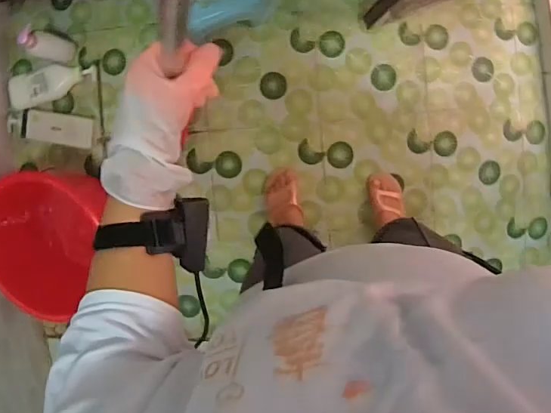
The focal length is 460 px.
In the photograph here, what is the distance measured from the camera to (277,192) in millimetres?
1268

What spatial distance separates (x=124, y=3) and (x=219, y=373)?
118.1cm

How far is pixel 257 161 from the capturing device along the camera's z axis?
4.111 feet

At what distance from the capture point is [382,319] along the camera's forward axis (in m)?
0.253

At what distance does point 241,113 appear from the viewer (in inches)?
48.33

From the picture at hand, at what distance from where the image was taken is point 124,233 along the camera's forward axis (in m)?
0.378

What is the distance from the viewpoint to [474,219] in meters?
1.277

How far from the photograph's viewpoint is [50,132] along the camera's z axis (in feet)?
4.066

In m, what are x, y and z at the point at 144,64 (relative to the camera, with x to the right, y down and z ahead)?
(-0.116, -0.120, 0.381)

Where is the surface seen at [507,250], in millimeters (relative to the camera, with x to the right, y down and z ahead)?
(698, 163, 1295)

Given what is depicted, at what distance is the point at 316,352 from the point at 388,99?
1080 mm

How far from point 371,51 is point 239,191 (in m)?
0.529

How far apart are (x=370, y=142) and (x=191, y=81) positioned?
3.026 feet

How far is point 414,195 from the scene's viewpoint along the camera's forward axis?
127.4 cm

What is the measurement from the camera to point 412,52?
3.928ft

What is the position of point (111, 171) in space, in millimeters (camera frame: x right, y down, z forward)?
(-146, -26, 396)
